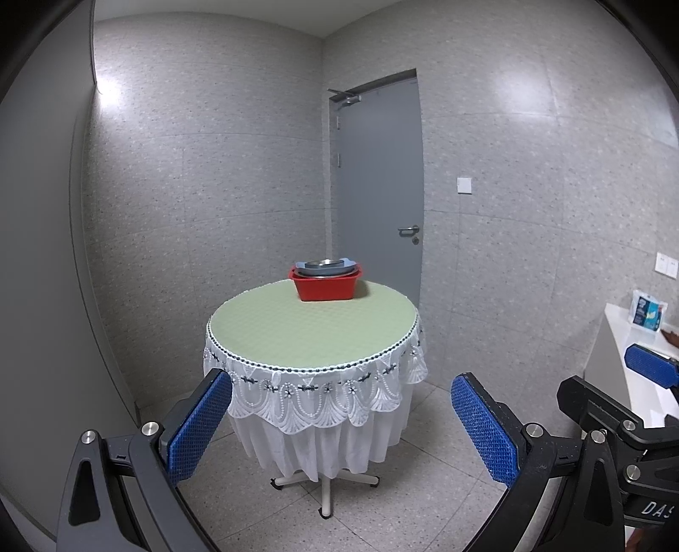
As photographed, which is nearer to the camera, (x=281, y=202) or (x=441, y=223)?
(x=441, y=223)

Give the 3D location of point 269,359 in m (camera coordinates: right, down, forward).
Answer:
(-0.165, 0.150, 0.515)

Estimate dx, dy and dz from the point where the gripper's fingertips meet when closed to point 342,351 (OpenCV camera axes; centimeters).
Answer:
(-1.4, 10.1, 42.0)

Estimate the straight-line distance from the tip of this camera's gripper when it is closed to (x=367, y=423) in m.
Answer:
0.52

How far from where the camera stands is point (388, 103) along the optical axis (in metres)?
1.47

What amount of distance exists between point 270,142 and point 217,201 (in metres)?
0.59

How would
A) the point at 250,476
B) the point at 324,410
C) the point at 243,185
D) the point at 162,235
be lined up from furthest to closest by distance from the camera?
1. the point at 243,185
2. the point at 162,235
3. the point at 250,476
4. the point at 324,410

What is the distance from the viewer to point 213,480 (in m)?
0.91

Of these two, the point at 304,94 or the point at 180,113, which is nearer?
the point at 180,113

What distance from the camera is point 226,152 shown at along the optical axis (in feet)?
4.76

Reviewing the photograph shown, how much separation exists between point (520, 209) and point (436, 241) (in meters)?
0.54

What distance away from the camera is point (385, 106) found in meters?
1.49

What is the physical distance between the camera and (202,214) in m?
1.45

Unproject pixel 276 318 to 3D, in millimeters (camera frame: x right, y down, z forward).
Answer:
(-197, 84, 698)

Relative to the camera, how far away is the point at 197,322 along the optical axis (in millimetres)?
1560

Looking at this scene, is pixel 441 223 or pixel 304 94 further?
pixel 304 94

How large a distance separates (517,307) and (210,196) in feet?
6.31

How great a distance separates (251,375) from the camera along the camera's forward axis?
49.3 centimetres

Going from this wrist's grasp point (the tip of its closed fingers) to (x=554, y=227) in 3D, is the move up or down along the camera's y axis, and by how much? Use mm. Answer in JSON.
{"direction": "up", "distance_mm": 314}

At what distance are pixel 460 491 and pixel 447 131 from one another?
187.4 centimetres

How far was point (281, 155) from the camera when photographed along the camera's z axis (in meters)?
1.75

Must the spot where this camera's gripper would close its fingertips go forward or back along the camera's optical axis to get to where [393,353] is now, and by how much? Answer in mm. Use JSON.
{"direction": "forward", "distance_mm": 425}

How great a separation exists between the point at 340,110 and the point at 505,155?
4.588 ft

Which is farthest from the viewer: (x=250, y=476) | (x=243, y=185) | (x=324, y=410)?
(x=243, y=185)

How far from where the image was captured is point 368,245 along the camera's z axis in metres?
1.94

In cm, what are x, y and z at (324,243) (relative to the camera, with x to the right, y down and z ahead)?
(-21.2, -37.0, 223.4)

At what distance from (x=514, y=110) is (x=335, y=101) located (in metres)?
1.46
